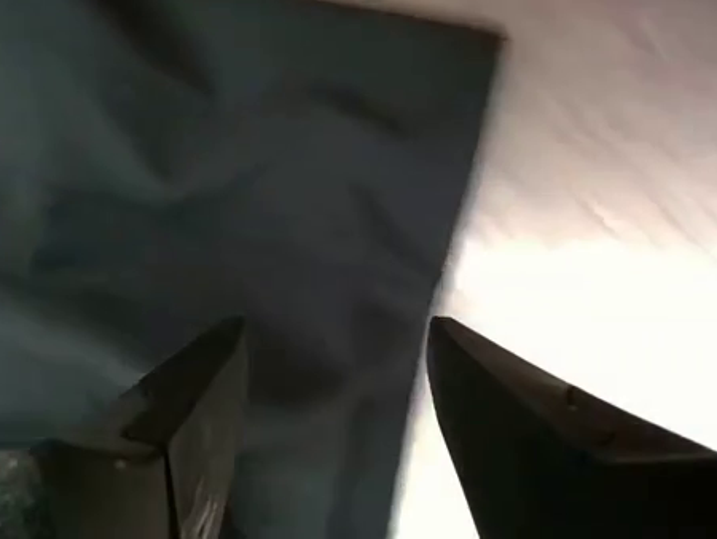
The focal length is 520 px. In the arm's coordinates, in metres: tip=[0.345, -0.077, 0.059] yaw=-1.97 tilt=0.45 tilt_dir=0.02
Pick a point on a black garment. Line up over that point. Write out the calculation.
Black garment: pixel (201, 134)
Where the gripper would land: (355, 320)
Error right in the picture ~ -0.049 m
Error up in the picture ~ 0.061 m
Picture right, in the arm's axes = (cos(yaw), sin(yaw)) = (cos(-1.97), sin(-1.97)) = (-0.389, -0.921)
Picture up, in the arm's axes = (-sin(yaw), cos(yaw)) = (0.921, -0.389)
Move = error right * picture right + error up * picture up = -0.049 * (-0.389, -0.921) + 0.061 * (0.921, -0.389) = (0.075, 0.021) m
New position = tip + move = (0.345, -0.077) + (0.075, 0.021) = (0.420, -0.056) m
Length of the move = sqrt(0.075**2 + 0.021**2) = 0.078 m
Lined up before the move (within 0.02 m)? 0.078 >= 0.02, so no
